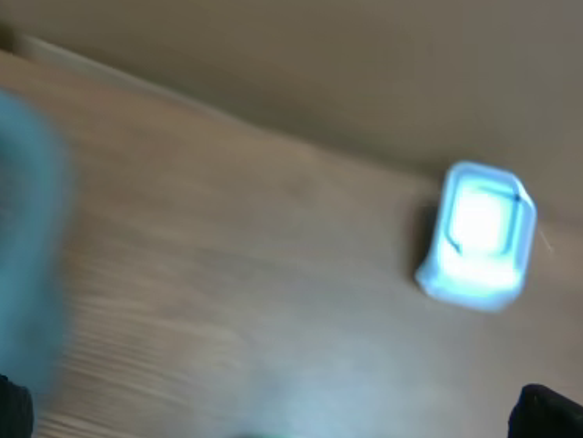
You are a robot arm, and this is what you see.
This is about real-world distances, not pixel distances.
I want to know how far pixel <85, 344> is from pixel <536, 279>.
They're about 515 mm apart.
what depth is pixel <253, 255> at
Around 564 mm.
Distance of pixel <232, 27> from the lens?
I'd say 540 mm.
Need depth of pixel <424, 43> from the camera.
That's 490 mm.
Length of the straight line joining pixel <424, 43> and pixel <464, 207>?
Roughly 173 mm in a straight line.
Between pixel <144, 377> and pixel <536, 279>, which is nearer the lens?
pixel <144, 377>
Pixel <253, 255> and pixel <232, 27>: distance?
About 247 mm.
